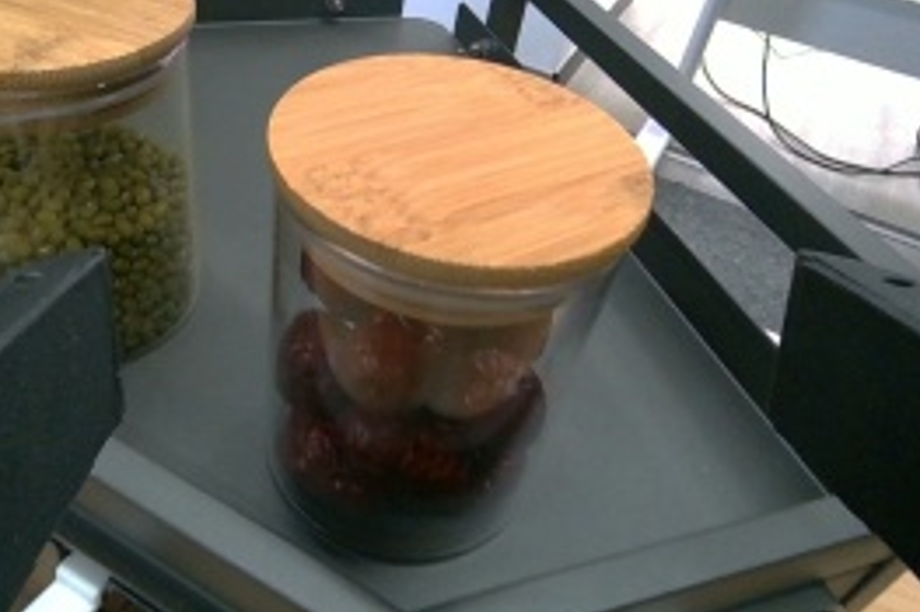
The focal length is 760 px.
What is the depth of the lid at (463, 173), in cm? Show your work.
Physical span ≈ 6.3 cm
Edges: (271, 135), (649, 210)
Span in the image = √((649 − 271)² + (210 − 135)²) = 385 px
Depth = focal length × physical span / span in the image = 760 × 6.3 / 385 = 12.4 cm
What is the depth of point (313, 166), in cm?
12.2
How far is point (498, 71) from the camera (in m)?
0.157
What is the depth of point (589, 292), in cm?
12.1
